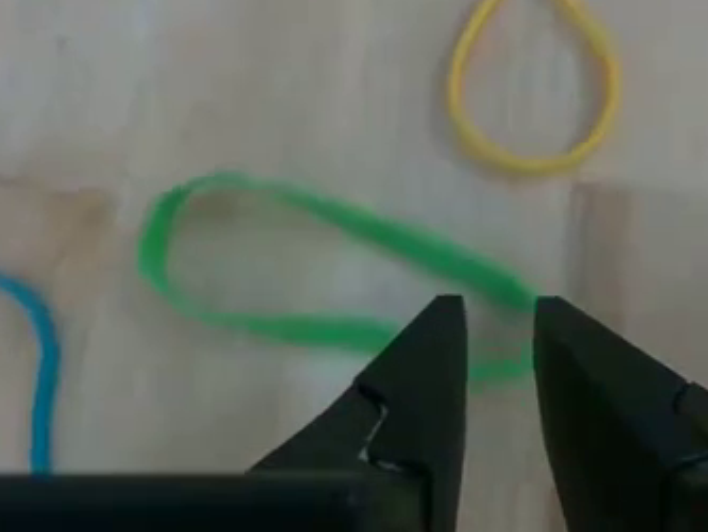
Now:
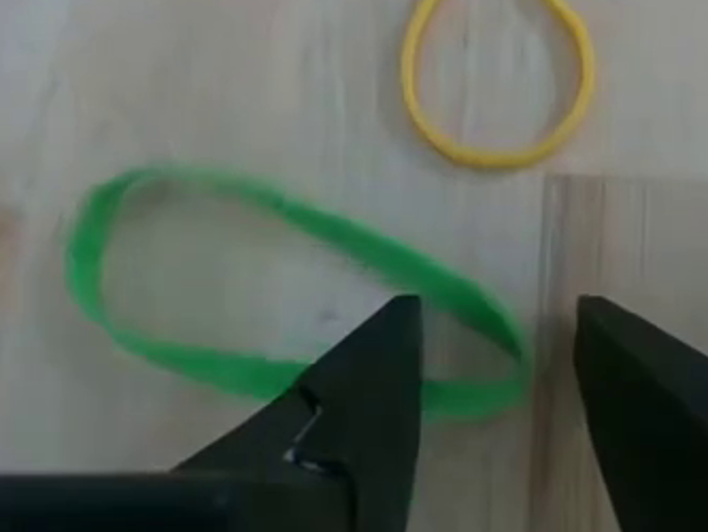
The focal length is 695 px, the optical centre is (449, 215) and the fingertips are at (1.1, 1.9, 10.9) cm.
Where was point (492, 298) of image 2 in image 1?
[524, 288]
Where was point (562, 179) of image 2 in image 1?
[588, 187]
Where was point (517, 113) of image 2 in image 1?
[551, 125]
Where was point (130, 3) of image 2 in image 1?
[211, 18]
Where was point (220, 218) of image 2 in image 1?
[276, 218]
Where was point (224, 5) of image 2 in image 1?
[294, 22]
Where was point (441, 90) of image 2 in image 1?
[484, 103]
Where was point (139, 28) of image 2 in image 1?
[218, 41]
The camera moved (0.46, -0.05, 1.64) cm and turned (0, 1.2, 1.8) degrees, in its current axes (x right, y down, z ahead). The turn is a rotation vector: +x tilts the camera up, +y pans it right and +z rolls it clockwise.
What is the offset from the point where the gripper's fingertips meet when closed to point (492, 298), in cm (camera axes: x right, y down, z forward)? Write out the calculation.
Same point in image 1: (524, 288)
Lens distortion: small
Corrected for the turn = (524, 288) rotated by (0, -1.2, -1.8) degrees = (512, 286)
Shift in x = 512 - 492 = 20 px
Pixels from centre = 512 - 449 = 63 px
Depth = (focal length * move right - pixels from centre * move ahead) / shift = (695 * 0.46 - 63 * 1.64) / 20 = (319.7 - 103.32) / 20 = 216.38 / 20 = 10.8 cm
Right of the camera = (x - centre x) * depth / focal length = (492 - 449) * 10.8 / 695 = 0.7 cm
Down from the camera = (y - centre y) * depth / focal length = (298 - 215) * 10.8 / 695 = 1.3 cm
Offset = (right, down, depth) - fingertips = (0.7, 1.3, 10.8) - (1.1, 1.9, 10.9) = (-0.4, -0.6, -0.1) cm
Between the fingers? yes
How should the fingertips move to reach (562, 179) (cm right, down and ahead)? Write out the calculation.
Same point in image 1: (588, 187)
Lens distortion: small
Corrected for the turn = (588, 187) rotated by (0, -1.2, -1.8) degrees = (572, 183)
Shift in x = 572 - 562 = 10 px
Pixels from centre = 572 - 449 = 123 px
Depth = (focal length * move right - pixels from centre * move ahead) / shift = (695 * 0.46 - 123 * 1.64) / 10 = (319.7 - 201.72) / 10 = 117.98 / 10 = 11.8 cm
Right of the camera = (x - centre x) * depth / focal length = (562 - 449) * 11.8 / 695 = 1.9 cm
Down from the camera = (y - centre y) * depth / focal length = (179 - 215) * 11.8 / 695 = -0.6 cm
Offset = (right, down, depth) - fingertips = (1.9, -0.6, 11.8) - (1.1, 1.9, 10.9) = (0.8, -2.5, 0.9) cm
Between the fingers? no
